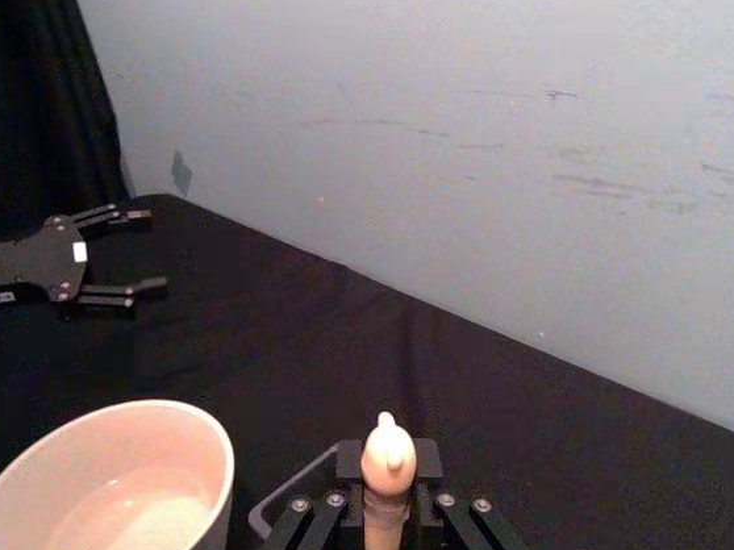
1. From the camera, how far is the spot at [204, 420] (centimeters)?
Maybe 30.9 centimeters.
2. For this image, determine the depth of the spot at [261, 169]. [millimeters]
Maybe 674 millimeters.
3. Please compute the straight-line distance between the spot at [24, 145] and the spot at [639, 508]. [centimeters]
roughly 101.4 centimeters
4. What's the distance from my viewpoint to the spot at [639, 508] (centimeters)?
33.0 centimeters or so.
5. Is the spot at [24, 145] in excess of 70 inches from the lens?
no
